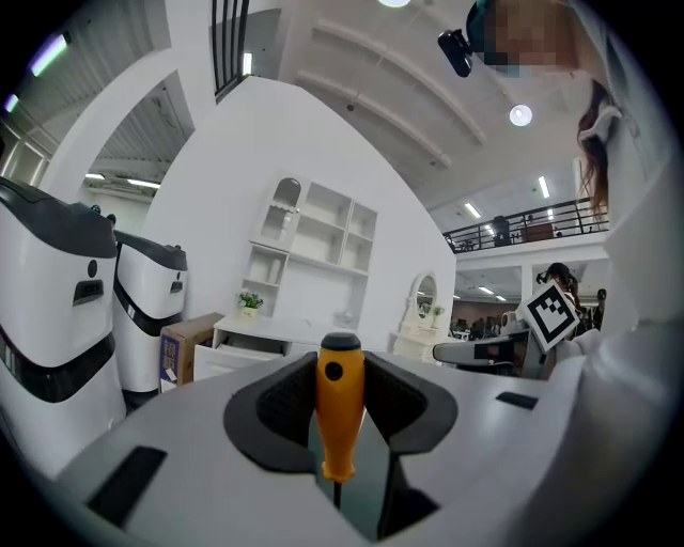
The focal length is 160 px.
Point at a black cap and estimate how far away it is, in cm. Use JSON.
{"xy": [336, 341], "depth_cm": 9.5}
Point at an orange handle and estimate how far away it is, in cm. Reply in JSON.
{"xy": [340, 368], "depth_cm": 8.9}
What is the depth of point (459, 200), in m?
4.491
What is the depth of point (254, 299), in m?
0.919
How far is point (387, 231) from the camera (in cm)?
178.0
